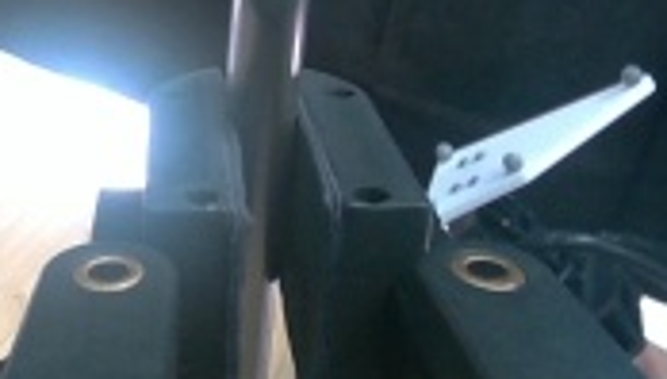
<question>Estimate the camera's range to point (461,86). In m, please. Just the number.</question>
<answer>1.195</answer>
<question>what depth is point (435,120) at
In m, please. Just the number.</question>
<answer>1.235</answer>
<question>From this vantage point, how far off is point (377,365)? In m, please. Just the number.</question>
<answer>0.087</answer>
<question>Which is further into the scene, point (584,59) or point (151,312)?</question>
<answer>point (584,59)</answer>
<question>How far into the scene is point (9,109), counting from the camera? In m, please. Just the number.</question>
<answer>1.476</answer>
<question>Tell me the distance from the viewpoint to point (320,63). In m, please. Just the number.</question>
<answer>1.263</answer>
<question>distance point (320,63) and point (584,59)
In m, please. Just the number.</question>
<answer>0.363</answer>
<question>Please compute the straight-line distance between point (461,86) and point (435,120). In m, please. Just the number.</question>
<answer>0.068</answer>
